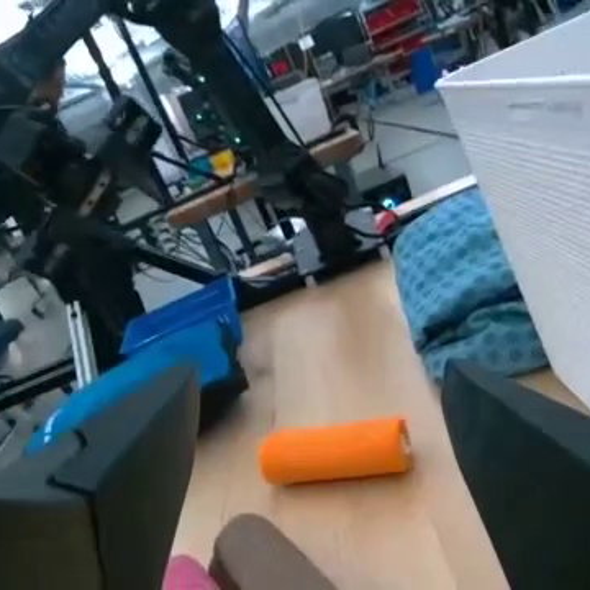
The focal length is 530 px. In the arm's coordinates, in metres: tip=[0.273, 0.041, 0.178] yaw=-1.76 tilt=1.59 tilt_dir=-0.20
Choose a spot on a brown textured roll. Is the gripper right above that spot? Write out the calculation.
Brown textured roll: pixel (259, 562)
Where the gripper would land: below the image
Error right in the image ≈ -0.093 m
Error up in the image ≈ 0.127 m
Image right, in the arm's axes = (cos(yaw), sin(yaw)) = (cos(-1.76), sin(-1.76)) = (-0.188, -0.982)
Image up, in the arm's axes = (-sin(yaw), cos(yaw)) = (0.982, -0.188)
Move = error right × image right + error up × image up = -0.093 × (-0.188, -0.982) + 0.127 × (0.982, -0.188) = (0.142, 0.067) m
Goal = tip + move = (0.273, 0.041) + (0.142, 0.067) = (0.415, 0.108) m
Length of the move = √(0.142² + 0.067²) = 0.157 m
Lined up (within 0.02 m)? 0.157 ≥ 0.02, so no
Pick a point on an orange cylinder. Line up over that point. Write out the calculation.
Orange cylinder: pixel (358, 449)
Where the gripper would land: below the image
Error right in the image ≈ -0.027 m
Error up in the image ≈ 0.201 m
Image right, in the arm's axes = (cos(yaw), sin(yaw)) = (cos(-1.76), sin(-1.76)) = (-0.188, -0.982)
Image up, in the arm's axes = (-sin(yaw), cos(yaw)) = (0.982, -0.188)
Move = error right × image right + error up × image up = -0.027 × (-0.188, -0.982) + 0.201 × (0.982, -0.188) = (0.202, -0.011) m
Goal = tip + move = (0.273, 0.041) + (0.202, -0.011) = (0.475, 0.030) m
Length of the move = √(0.202² + (-0.011)²) = 0.202 m
Already lined up (within 0.02 m)? 0.202 ≥ 0.02, so no
